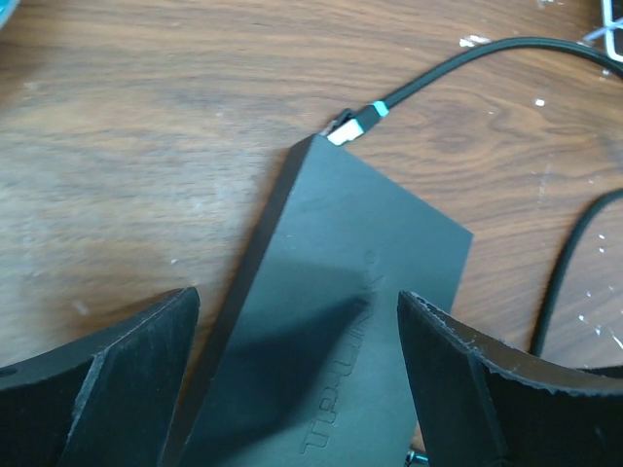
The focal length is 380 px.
**Please tell me the depth of the surface at (504, 419) as seen from the camera.
(A) 47 millimetres
(B) 67 millimetres**
B

**Give me the depth of the switch near (331, 321).
(A) 355 millimetres
(B) 153 millimetres
(C) 540 millimetres
(D) 233 millimetres**
B

**I need to know: is the surface at (213, 73) nearer the camera than the surface at (462, 181) is?
(A) Yes
(B) No**
A

**Find the distance between the surface at (368, 75) and the camera.
(A) 501 millimetres
(B) 195 millimetres
(C) 313 millimetres
(D) 122 millimetres**
B

**Give me the depth of the surface at (64, 134).
(A) 63 millimetres
(B) 134 millimetres
(C) 92 millimetres
(D) 43 millimetres**
B

**What's the depth of the surface at (67, 157) in this frame?
(A) 134 millimetres
(B) 86 millimetres**
A

**At what distance from the camera does the surface at (46, 18) appear?
(A) 415 millimetres
(B) 132 millimetres
(C) 735 millimetres
(D) 234 millimetres**
B

